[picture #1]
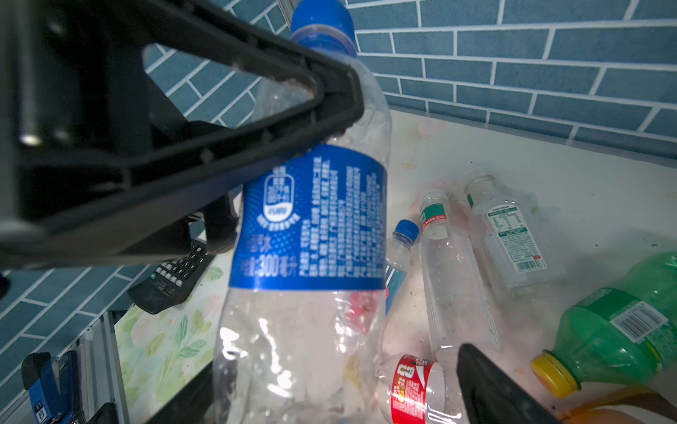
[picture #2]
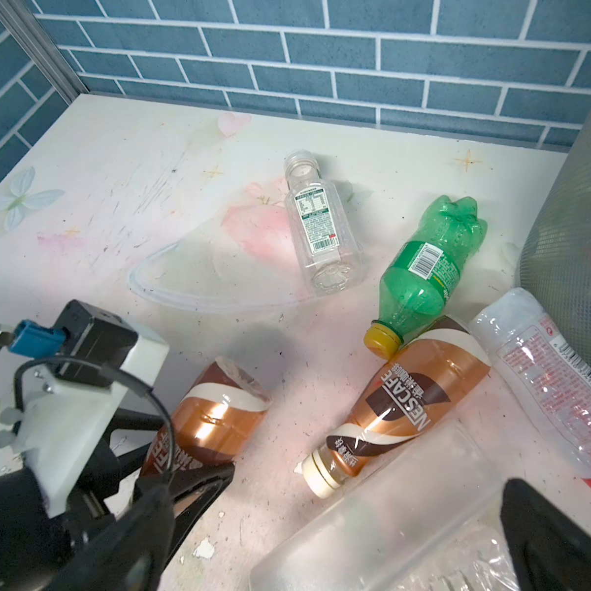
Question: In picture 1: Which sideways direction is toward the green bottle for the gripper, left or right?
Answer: right

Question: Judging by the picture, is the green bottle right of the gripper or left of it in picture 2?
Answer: right

